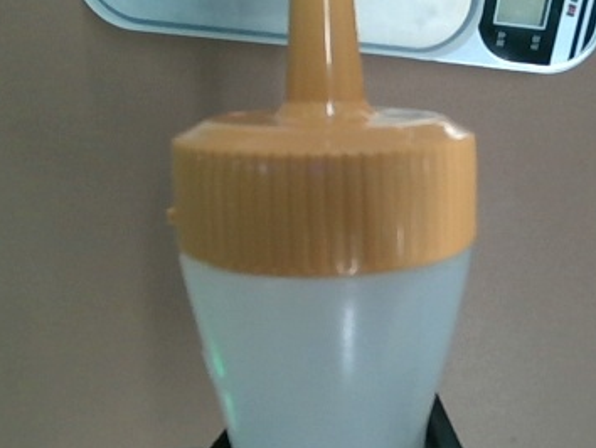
(1) distance from the spot at (445, 246) to the spot at (24, 90)? I need it in centimeters. Digits only.
Solution: 25.2
(2) Can you tell if the spot at (263, 167) is more than 4.8 cm away from the camera? (Y/N)
Solution: Y
(3) Roughly how far is the spot at (233, 357) from the spot at (164, 142) in the actual scene? I need it in centimeters. Digits only.
Solution: 21.9
(4) please estimate depth for the spot at (164, 142)
I need it in centimeters. Digits only.
Solution: 30.6
(5) Determine the distance from the spot at (263, 167) to the spot at (477, 265). I need it in centimeters. Digits only.
Solution: 25.6
(6) From the camera's point of view, is the spot at (233, 357) or the spot at (282, 73) farther away?
Solution: spot at (282, 73)
(7) Tell me the distance from the viewpoint to the spot at (445, 246). I need it in centimeters. Digits only.
Solution: 9.9
(8) Please tell me the depth of the spot at (477, 265) as seen from the camera. I need it in centimeters. Digits only.
Solution: 32.6
